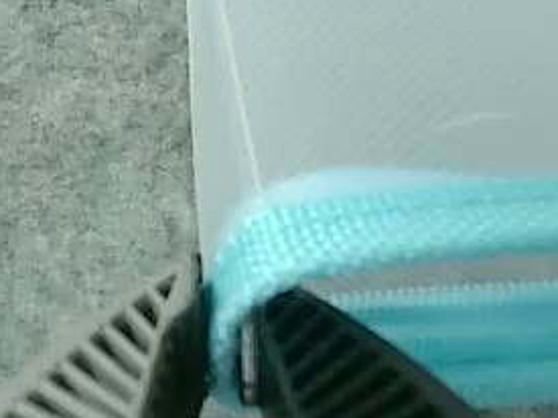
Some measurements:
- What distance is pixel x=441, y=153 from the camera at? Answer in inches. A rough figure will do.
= 7
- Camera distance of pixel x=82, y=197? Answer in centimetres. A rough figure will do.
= 20
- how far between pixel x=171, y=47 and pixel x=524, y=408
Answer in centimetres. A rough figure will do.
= 11
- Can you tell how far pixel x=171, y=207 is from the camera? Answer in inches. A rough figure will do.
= 8
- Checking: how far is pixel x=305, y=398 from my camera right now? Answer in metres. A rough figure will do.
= 0.10
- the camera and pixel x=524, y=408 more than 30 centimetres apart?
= No
